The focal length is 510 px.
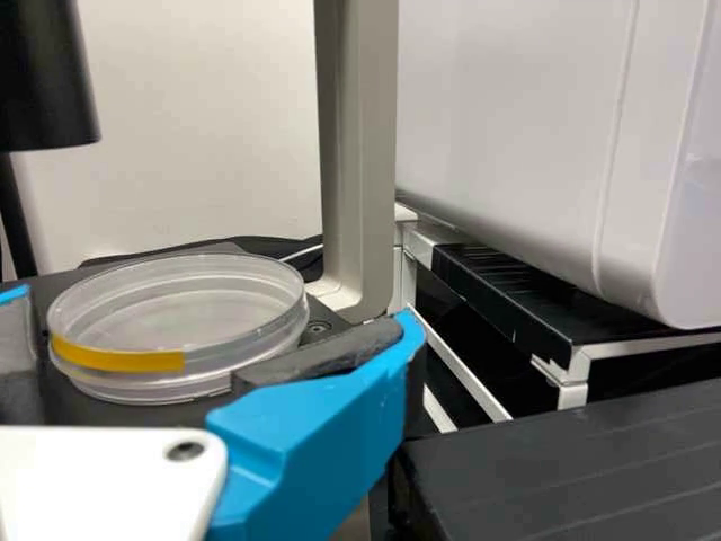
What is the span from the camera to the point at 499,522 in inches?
5.35

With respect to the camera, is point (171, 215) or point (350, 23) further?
point (171, 215)

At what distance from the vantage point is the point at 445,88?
327 millimetres

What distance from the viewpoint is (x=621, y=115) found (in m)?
0.199

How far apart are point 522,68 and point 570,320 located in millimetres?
126

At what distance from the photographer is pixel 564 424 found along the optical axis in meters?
0.171

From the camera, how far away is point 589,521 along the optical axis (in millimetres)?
135

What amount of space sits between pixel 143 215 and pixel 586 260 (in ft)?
1.927

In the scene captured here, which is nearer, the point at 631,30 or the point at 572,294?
the point at 631,30

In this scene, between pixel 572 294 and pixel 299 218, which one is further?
pixel 299 218

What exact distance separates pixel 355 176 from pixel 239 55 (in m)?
0.491

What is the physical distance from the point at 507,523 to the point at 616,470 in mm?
41

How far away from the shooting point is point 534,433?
0.549 feet

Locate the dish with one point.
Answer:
(175, 315)

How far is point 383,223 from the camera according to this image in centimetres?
23.3

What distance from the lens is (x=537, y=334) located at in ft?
0.794

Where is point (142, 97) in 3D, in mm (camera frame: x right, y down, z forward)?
(-258, -203, 614)

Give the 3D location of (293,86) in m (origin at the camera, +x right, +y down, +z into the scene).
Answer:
(-0.083, -0.236, 0.668)
